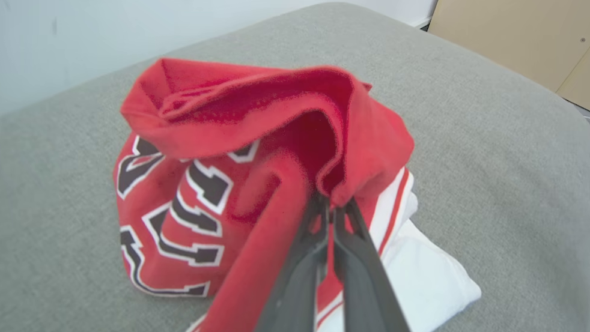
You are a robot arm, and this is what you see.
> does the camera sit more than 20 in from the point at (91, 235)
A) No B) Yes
A) No
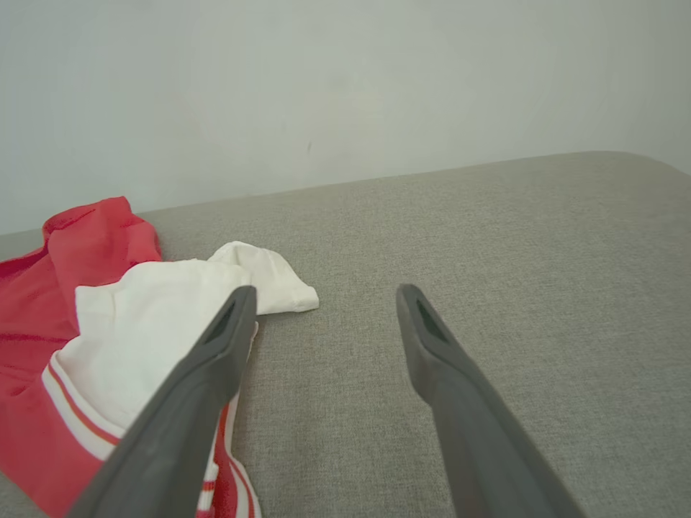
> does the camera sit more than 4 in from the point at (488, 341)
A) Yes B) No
A) Yes
